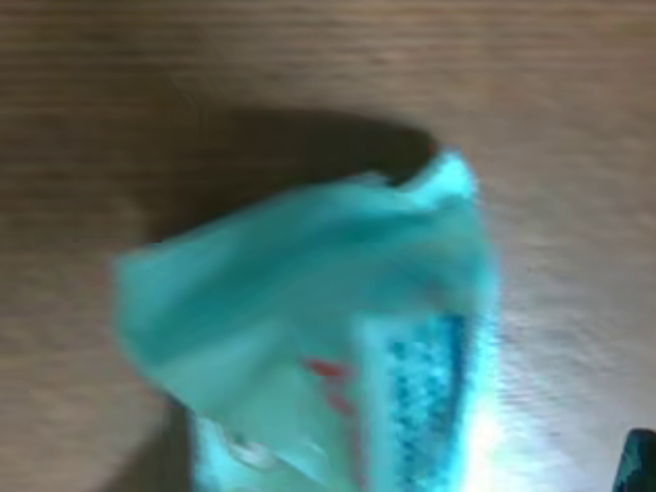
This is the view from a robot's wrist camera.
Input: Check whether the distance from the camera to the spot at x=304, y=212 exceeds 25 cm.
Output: no
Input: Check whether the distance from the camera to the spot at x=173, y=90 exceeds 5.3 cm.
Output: yes
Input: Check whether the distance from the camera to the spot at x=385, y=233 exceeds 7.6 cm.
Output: yes
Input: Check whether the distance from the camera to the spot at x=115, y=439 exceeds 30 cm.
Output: no
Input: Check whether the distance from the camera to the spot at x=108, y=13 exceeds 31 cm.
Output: no
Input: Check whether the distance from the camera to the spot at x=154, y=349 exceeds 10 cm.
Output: no
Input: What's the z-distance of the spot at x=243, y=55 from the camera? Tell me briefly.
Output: The camera is 13.3 cm from the spot at x=243, y=55.
